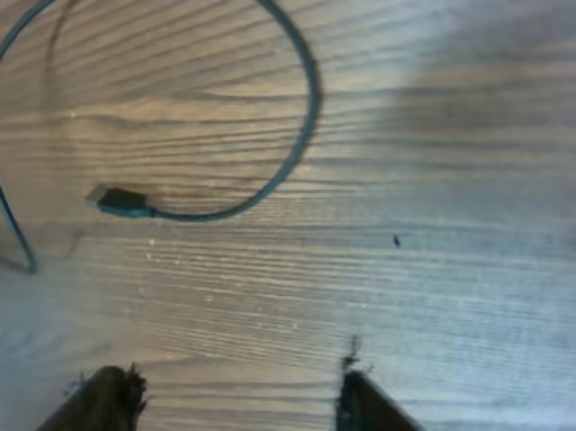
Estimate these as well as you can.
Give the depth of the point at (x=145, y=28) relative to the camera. 25.1 centimetres
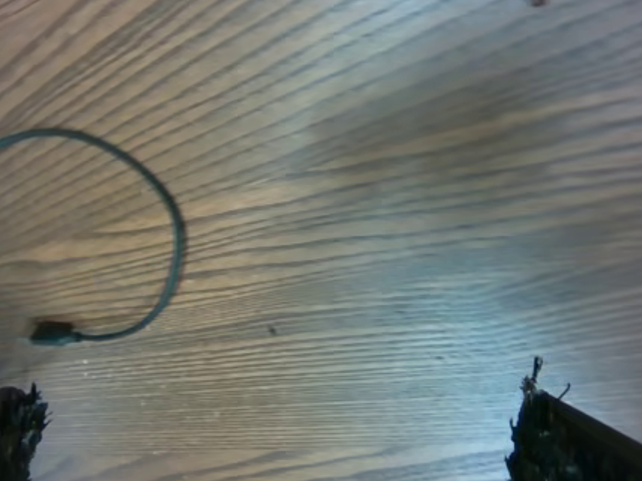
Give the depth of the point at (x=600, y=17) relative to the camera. 18.5 centimetres
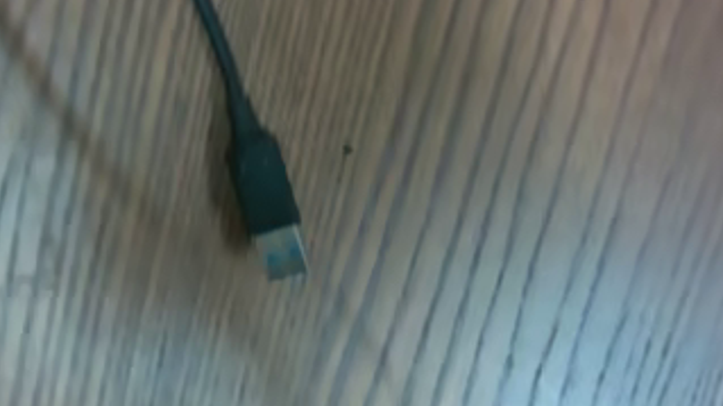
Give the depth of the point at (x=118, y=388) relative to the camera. 20.0 centimetres
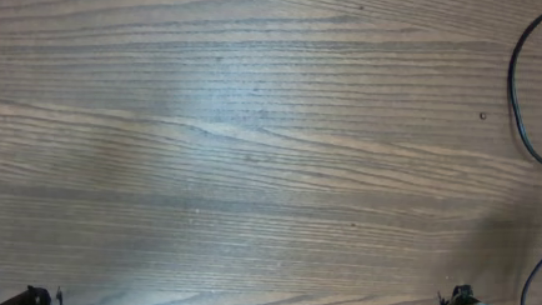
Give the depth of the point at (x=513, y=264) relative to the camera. 47.3 centimetres
